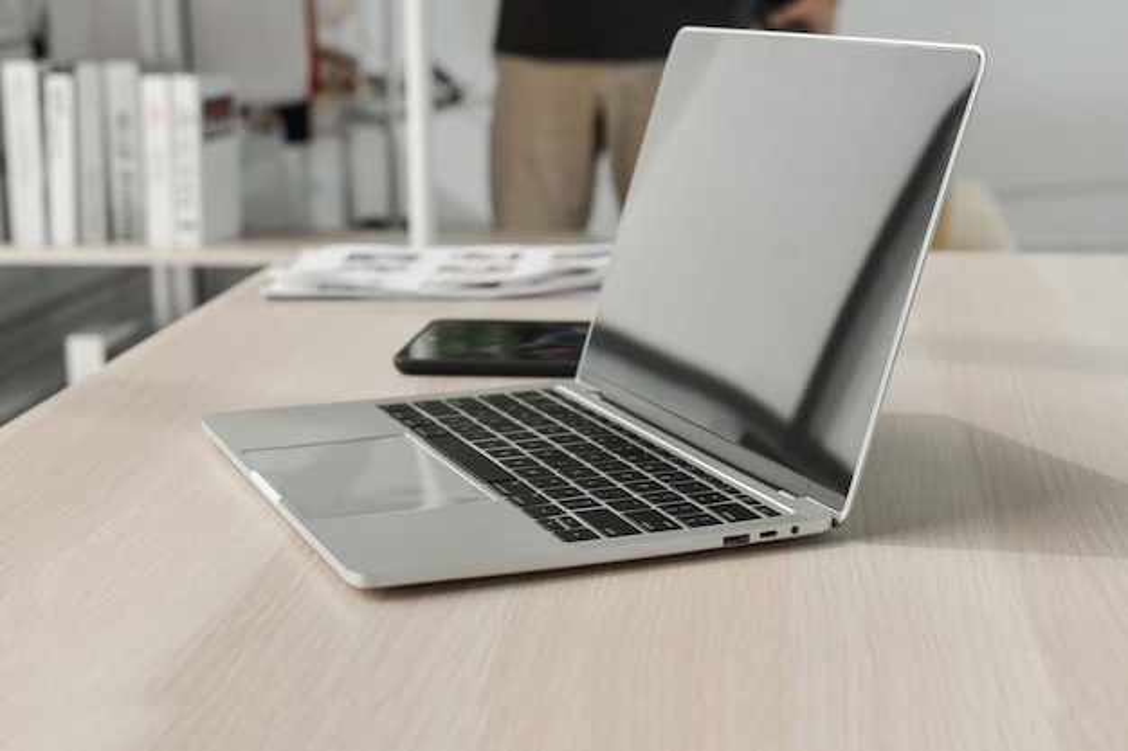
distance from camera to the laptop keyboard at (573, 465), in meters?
1.056 m, roughly.

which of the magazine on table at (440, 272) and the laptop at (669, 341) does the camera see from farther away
The magazine on table is deeper.

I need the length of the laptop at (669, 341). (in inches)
I'd say 14.0 in.

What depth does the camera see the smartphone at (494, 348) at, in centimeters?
I'd estimate 129.2 cm.

